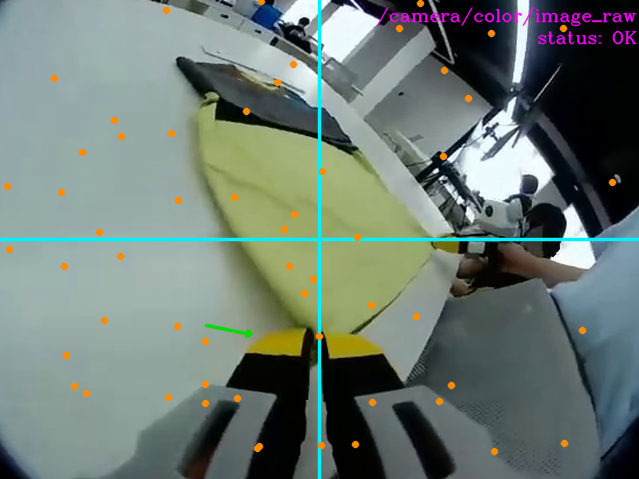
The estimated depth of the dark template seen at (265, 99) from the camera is 30.2 centimetres.
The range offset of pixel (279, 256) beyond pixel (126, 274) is 7.0 centimetres.
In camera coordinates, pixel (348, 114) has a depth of 74.4 centimetres.
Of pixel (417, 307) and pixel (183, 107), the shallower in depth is pixel (183, 107).
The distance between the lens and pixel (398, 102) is 434.8 centimetres.
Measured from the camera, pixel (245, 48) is 51.8 centimetres away.
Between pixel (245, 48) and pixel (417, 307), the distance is 74.7 centimetres.
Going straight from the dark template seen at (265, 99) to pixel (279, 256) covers 25.7 centimetres.
